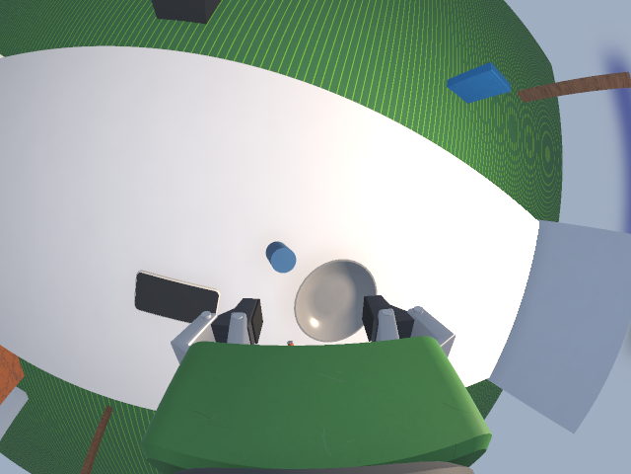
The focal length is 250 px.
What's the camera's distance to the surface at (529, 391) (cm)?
The depth of the surface at (529, 391) is 54.8 centimeters.

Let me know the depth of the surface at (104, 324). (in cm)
The surface at (104, 324) lies at roughly 30.2 centimeters from the camera.

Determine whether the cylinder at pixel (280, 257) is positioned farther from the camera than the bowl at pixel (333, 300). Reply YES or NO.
NO

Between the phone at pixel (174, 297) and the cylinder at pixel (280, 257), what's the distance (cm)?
As the crow flies, the phone at pixel (174, 297) to the cylinder at pixel (280, 257) is 18.6 centimeters.

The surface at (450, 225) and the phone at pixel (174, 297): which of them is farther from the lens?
As for the surface at (450, 225) and the phone at pixel (174, 297), the farther away is the surface at (450, 225).

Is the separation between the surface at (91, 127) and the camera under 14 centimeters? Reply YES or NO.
NO

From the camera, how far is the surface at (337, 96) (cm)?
The depth of the surface at (337, 96) is 38.1 centimeters.

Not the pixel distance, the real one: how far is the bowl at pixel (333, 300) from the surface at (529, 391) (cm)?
In the real scene, the bowl at pixel (333, 300) and the surface at (529, 391) are separated by 92.1 centimeters, point to point.

